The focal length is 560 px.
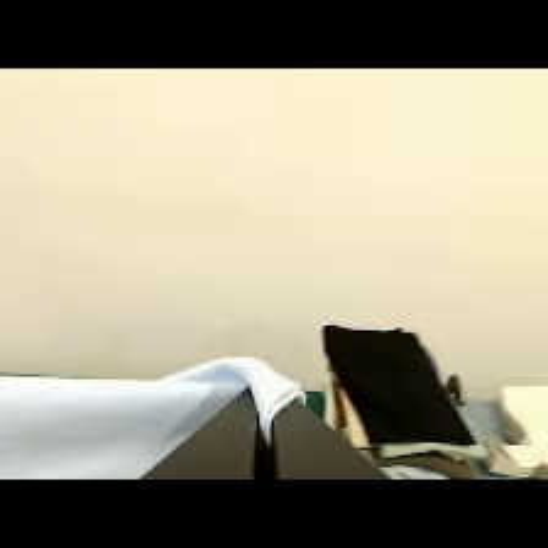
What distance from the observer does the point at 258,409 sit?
0.14m

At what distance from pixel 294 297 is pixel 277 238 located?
9.2 centimetres

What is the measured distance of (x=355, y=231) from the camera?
0.74 m

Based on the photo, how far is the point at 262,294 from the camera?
2.578ft

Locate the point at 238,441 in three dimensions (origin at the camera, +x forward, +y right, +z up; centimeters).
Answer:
(11.9, 0.0, -2.9)

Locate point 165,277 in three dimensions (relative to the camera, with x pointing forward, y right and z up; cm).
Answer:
(77.7, -10.0, 3.7)

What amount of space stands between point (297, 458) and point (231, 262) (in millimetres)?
659

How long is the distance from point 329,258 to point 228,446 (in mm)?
657

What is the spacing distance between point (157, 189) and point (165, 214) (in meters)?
0.03

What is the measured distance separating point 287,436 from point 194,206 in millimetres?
628

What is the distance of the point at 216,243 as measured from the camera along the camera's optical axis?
2.463ft

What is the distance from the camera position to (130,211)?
2.404ft

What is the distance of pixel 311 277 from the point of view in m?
0.77

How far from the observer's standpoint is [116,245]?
0.76 m

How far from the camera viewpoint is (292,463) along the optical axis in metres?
0.11

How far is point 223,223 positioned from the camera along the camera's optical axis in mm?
737

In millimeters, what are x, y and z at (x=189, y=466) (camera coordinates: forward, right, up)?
(109, -9, -31)
